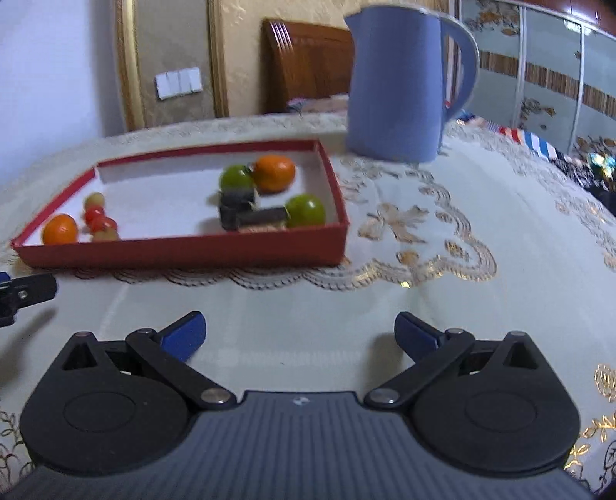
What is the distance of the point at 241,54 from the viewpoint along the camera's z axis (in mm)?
998

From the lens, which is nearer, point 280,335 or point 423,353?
point 423,353

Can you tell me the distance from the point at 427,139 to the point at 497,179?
0.403ft

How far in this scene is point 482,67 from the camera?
2349mm

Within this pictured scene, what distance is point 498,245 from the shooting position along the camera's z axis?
0.219 m

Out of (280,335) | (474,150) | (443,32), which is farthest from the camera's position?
(474,150)

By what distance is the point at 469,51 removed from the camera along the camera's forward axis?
299mm

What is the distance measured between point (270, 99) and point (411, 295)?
4.033 ft

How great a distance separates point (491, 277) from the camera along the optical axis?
0.610ft

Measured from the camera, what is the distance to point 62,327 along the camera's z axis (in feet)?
0.490

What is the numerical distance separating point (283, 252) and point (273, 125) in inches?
16.50

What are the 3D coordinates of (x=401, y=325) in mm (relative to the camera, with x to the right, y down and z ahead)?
(47, 38, 124)

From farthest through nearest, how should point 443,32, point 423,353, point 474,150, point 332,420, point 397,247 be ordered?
point 474,150 > point 443,32 > point 397,247 > point 423,353 > point 332,420

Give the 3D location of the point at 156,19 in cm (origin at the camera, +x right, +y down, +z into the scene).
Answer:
(-49.6, -77.3, 66.6)

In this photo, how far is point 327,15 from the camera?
1.180m

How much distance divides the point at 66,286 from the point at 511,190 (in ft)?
1.707

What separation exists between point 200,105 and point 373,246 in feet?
3.317

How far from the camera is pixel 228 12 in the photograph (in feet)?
2.808

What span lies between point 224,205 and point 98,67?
989 millimetres

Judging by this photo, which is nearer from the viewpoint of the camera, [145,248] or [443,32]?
[145,248]

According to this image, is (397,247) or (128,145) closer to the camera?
(397,247)

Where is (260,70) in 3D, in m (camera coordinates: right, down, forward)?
(-0.174, -0.770, 1.100)

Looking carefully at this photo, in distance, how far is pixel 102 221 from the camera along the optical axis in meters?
0.216
